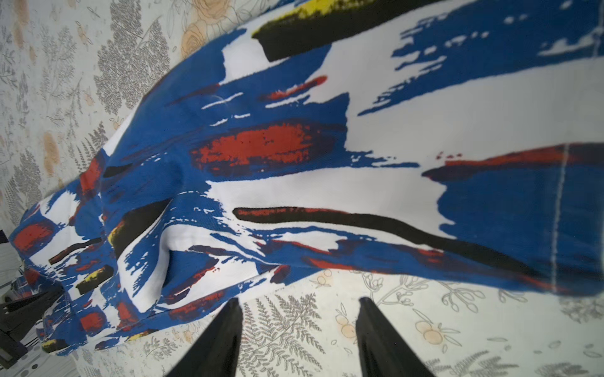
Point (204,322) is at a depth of 25.2 cm.
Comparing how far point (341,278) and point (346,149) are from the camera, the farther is point (341,278).
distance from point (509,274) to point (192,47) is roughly 26.0 cm
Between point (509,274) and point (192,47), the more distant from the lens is point (192,47).
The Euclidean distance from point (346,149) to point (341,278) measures 9.0 cm.
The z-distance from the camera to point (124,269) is 22.4 cm.
